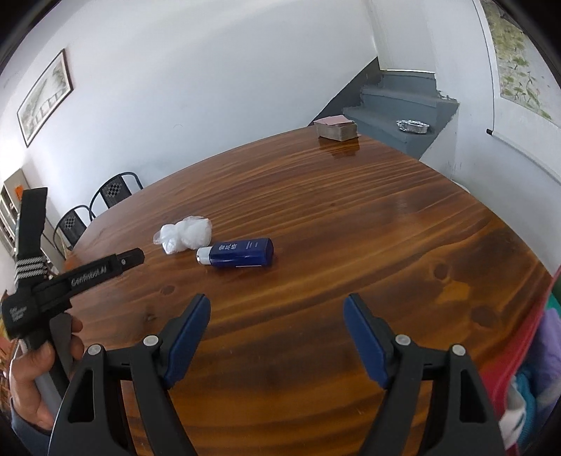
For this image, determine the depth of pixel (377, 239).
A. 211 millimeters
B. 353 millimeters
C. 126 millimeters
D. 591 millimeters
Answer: A
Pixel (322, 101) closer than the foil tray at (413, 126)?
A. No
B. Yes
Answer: A
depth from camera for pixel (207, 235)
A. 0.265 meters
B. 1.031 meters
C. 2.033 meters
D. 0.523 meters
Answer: A
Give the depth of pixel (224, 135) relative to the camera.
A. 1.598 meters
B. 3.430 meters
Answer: A
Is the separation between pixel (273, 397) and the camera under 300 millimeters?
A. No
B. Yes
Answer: B
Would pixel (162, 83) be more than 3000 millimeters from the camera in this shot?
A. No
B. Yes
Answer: A
